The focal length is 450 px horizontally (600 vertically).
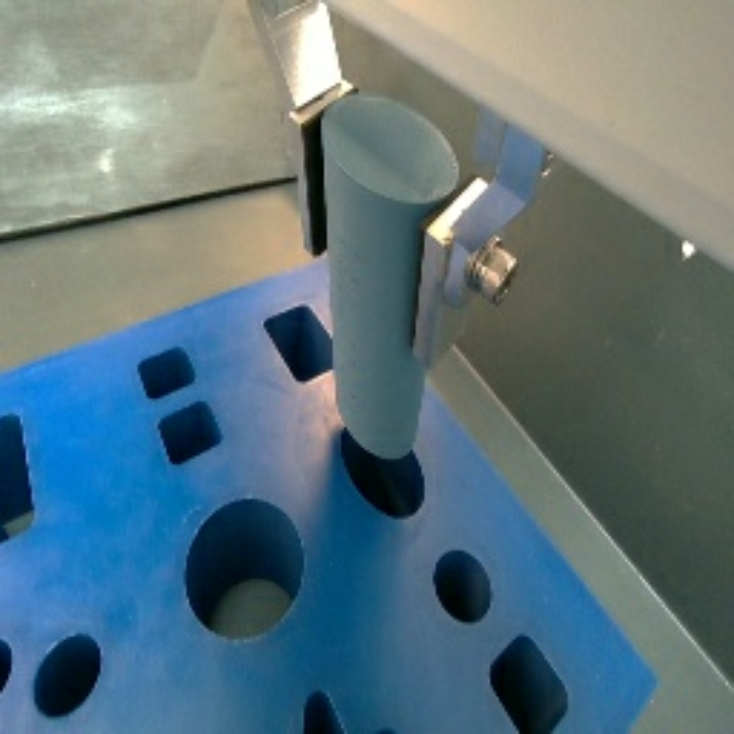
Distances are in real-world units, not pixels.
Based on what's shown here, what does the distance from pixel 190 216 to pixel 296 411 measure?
242 mm

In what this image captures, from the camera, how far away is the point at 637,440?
0.239 metres

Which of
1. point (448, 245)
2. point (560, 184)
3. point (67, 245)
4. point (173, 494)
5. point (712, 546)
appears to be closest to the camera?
point (448, 245)

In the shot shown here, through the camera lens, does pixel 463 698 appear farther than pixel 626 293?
No

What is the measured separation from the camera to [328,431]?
0.676ft

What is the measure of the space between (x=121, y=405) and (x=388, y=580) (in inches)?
5.16

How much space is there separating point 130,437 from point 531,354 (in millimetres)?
230

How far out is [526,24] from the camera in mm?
69

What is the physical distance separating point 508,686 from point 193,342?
186 millimetres

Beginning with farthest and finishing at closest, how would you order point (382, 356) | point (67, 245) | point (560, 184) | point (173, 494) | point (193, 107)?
point (193, 107), point (67, 245), point (560, 184), point (173, 494), point (382, 356)

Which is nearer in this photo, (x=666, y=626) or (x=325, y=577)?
(x=325, y=577)

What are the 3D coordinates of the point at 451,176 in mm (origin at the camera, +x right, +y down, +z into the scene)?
(24, -37, 116)

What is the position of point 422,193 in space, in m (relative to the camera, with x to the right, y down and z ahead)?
(0.016, -0.033, 0.113)

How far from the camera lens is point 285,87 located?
126mm

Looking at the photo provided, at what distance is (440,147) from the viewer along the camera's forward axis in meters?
0.121

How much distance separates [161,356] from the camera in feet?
0.732

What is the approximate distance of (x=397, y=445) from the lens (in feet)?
0.591

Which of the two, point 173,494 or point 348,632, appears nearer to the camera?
point 348,632

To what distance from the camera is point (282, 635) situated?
15.3 cm

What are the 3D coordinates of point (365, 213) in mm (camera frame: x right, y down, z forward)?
(2, -30, 115)

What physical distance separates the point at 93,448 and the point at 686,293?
28.0 cm

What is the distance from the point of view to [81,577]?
15.6cm

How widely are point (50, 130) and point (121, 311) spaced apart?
144mm
